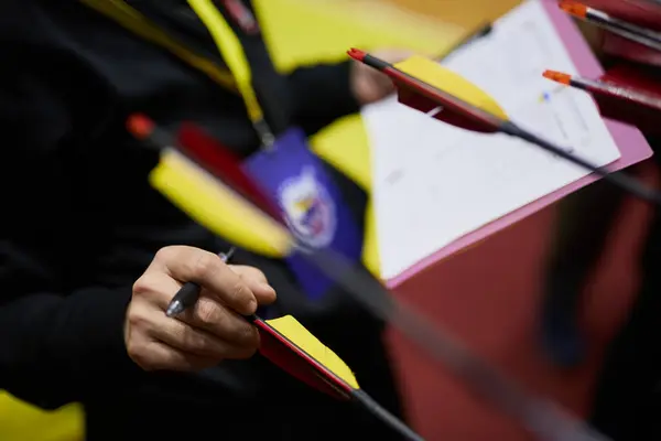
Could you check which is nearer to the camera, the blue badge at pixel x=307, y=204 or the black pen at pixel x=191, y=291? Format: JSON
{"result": "black pen"}
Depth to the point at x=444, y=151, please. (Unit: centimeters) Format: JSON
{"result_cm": 81.8}
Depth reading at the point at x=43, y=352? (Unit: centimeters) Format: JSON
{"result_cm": 72.0}
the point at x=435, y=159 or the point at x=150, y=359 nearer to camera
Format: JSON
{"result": "point at x=150, y=359"}
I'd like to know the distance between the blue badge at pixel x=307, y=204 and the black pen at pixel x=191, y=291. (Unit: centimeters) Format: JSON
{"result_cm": 16.4}
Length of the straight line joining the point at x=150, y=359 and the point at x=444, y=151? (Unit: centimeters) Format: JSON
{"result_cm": 26.3}
